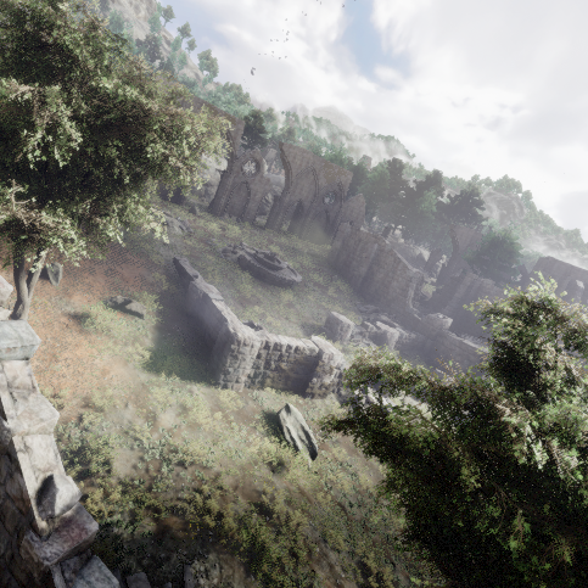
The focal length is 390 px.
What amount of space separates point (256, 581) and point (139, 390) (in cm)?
686

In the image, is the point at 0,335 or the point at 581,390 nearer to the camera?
the point at 0,335

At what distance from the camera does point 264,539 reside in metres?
10.8

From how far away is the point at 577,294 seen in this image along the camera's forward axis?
39361mm

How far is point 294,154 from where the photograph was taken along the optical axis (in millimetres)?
42109

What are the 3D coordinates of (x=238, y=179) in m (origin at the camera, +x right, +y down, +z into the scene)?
(-5.89, -11.99, 39.37)

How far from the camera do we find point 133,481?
10.8 metres

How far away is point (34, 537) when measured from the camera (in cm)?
577

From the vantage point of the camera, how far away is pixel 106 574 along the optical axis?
20.4 ft

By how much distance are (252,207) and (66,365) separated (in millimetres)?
31424

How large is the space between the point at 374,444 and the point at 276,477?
5.65 metres

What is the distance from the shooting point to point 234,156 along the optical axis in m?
37.8

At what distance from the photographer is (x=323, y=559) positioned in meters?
11.8

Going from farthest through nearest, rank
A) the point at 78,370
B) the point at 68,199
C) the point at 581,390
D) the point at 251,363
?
1. the point at 251,363
2. the point at 78,370
3. the point at 68,199
4. the point at 581,390

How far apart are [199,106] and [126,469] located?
3202 cm

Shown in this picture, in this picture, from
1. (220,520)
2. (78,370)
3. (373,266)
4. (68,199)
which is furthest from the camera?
(373,266)

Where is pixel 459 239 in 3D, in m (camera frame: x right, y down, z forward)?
(23.48, -8.10, 56.76)

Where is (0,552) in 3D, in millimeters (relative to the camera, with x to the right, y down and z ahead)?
(-4632, 4032, 6143)

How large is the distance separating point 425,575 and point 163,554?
27.9ft

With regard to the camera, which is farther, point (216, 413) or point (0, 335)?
point (216, 413)

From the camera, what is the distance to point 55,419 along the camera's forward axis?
664 cm

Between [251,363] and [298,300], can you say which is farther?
[298,300]

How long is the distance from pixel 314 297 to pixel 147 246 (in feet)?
44.7
